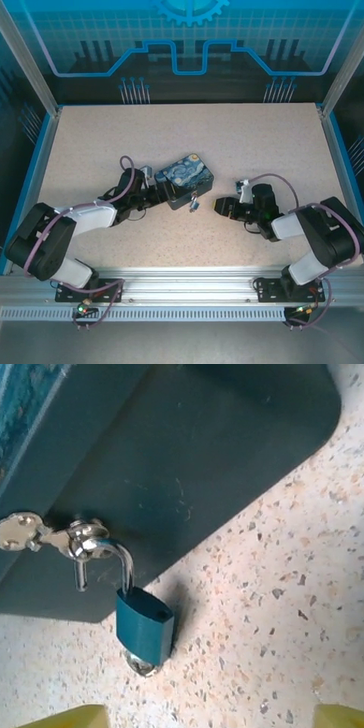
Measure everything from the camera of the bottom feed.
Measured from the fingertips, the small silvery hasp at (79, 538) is eight centimetres away.
